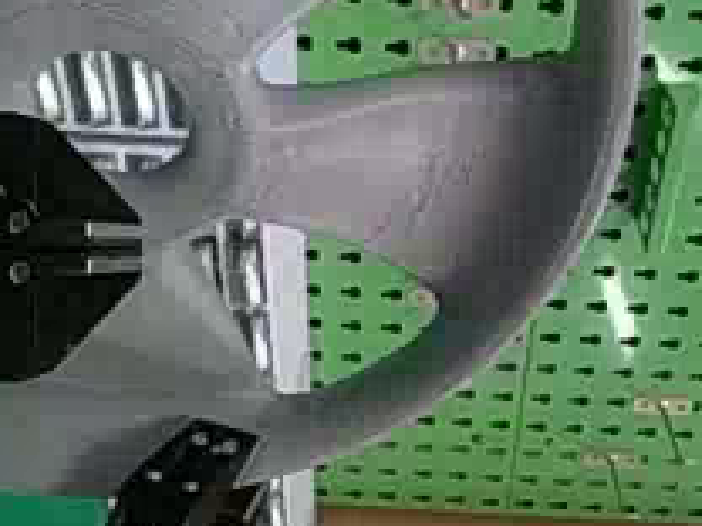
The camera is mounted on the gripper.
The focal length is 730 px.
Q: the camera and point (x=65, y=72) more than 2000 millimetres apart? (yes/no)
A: No.
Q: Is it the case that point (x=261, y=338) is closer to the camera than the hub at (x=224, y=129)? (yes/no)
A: No.
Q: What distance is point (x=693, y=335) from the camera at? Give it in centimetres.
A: 86.0 centimetres.
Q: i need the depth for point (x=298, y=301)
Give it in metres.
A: 0.852 metres.
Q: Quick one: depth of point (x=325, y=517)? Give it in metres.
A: 1.078 metres.
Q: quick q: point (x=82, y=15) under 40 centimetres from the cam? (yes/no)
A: Yes.
